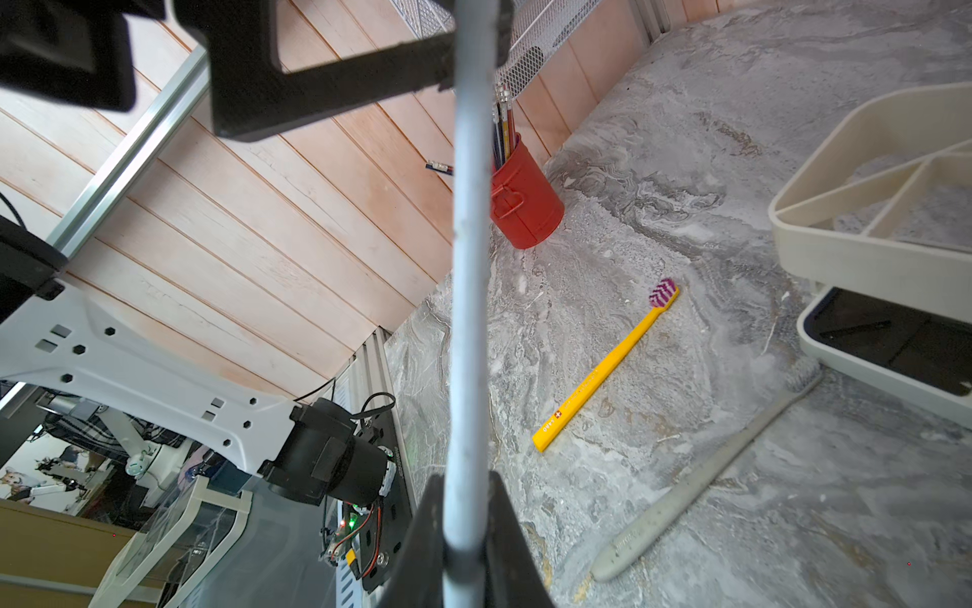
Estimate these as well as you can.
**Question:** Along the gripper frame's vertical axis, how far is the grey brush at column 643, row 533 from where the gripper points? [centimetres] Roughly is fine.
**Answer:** 14 cm down

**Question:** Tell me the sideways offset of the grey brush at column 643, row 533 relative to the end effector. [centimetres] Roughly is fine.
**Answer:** 12 cm to the right

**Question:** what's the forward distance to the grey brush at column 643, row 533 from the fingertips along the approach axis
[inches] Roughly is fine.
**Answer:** 3 in

